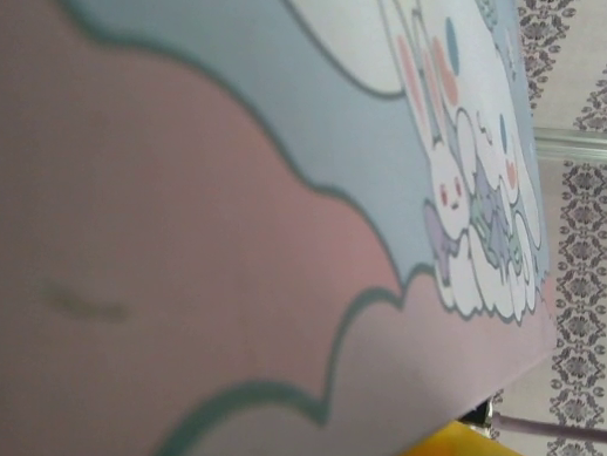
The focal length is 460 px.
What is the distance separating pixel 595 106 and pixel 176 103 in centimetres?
79.3

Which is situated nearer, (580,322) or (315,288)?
(315,288)

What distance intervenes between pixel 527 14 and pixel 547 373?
485mm

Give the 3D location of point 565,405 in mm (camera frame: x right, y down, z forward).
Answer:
(369, 249, 619)

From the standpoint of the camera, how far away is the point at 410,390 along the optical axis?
6.6 centimetres

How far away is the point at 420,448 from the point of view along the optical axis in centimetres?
6.7

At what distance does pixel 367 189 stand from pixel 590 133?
32.14 inches

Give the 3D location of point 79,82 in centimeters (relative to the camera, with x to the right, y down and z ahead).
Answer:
(-1.8, -1.2, 3.9)

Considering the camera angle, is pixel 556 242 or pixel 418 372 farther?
pixel 556 242

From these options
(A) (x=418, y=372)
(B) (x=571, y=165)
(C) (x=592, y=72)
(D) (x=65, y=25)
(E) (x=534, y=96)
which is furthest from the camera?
(B) (x=571, y=165)

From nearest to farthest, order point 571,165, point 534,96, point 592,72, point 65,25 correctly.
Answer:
point 65,25
point 592,72
point 534,96
point 571,165

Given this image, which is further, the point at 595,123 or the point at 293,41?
the point at 595,123

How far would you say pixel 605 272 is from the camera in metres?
0.672

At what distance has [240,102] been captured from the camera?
0.049 metres

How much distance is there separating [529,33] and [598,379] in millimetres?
483

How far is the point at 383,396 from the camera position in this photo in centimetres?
6.1

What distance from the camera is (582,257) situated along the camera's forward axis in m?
0.687

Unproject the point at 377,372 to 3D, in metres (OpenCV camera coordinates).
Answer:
(0.010, 0.019, 0.060)

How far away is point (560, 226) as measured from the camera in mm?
711

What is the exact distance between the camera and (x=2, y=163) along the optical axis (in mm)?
35

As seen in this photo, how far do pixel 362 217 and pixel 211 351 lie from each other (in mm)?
28

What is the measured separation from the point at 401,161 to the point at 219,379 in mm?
45

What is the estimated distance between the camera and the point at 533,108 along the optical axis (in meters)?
0.716
